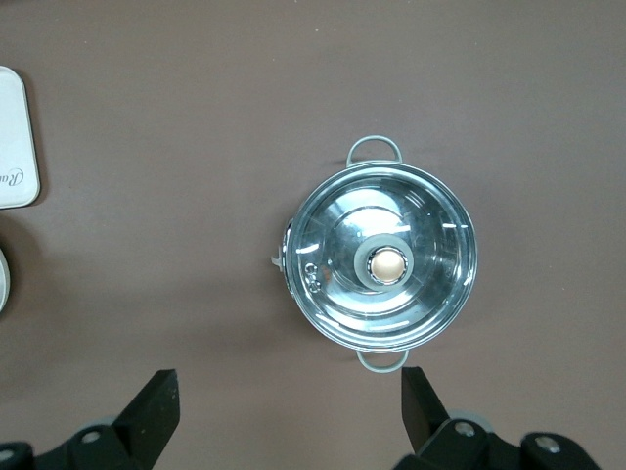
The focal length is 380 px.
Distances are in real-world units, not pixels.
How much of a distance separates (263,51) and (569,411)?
77.4cm

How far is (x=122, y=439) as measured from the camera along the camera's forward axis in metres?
0.111

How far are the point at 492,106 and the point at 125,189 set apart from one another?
1.985 feet

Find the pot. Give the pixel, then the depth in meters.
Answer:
(380, 262), 0.436 meters

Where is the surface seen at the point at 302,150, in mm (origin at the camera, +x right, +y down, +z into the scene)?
(-20, -138, 606)

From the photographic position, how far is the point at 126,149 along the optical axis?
61.0 centimetres

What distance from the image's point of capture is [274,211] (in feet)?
2.010

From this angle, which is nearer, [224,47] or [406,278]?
[406,278]

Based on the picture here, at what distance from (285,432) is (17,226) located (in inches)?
22.10

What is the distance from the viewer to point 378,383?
2.061 feet

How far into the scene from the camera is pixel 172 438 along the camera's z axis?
2.088ft

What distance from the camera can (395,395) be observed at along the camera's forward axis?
0.629 m

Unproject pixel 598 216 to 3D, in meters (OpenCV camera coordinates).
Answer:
(0.456, -0.032, 0.604)

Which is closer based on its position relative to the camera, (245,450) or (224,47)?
(224,47)

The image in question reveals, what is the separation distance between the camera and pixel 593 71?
1.936 ft

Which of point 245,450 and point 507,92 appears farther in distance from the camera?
point 245,450

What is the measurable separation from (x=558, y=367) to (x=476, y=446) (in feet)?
2.151

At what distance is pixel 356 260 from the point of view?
0.457 meters
